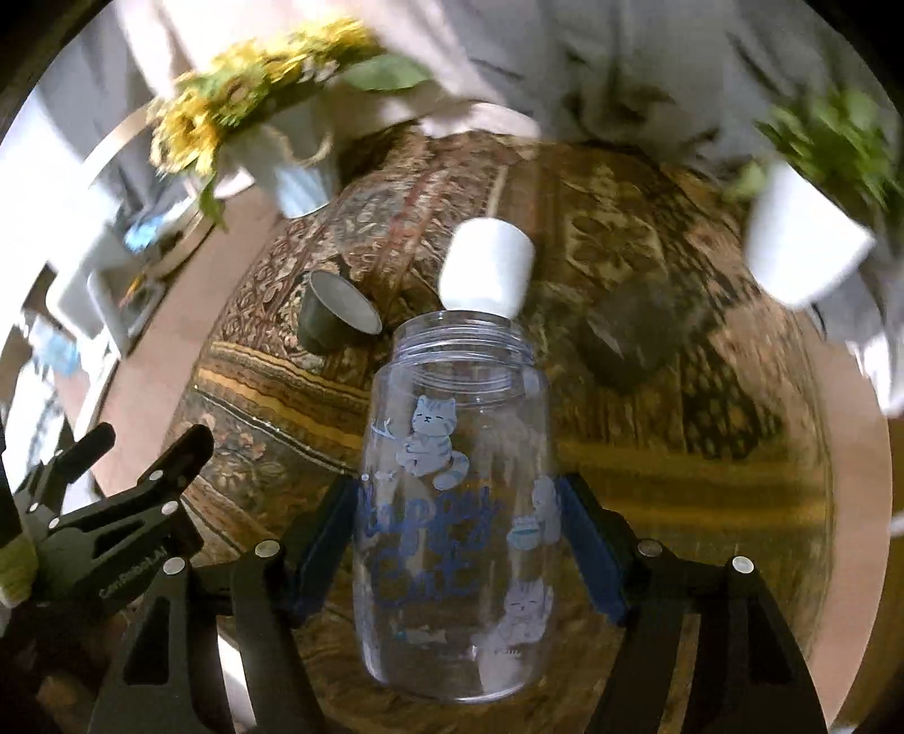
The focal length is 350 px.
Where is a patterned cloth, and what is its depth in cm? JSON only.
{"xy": [713, 459], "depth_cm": 20.4}
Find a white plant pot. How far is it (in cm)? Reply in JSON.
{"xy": [299, 189], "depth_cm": 36.3}
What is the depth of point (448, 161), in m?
0.412
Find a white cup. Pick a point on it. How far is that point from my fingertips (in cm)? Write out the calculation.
Where the fingertips would meet: pixel (460, 482), depth ~ 12.9 cm
White cup: pixel (487, 263), depth ~ 23.6 cm
Ahead = object depth - fingertip depth = 23.6 - 12.9 = 10.7 cm
Right of the fingertips ~ 2.1 cm
Down from the fingertips ~ -12.4 cm
Total distance = sqrt(ahead**2 + right**2 + down**2) = sqrt(10.7**2 + 2.1**2 + (-12.4)**2) = 16.5 cm
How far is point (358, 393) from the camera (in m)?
0.268
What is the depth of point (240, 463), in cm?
25.4
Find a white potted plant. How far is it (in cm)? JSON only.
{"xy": [283, 126], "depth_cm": 26.5}
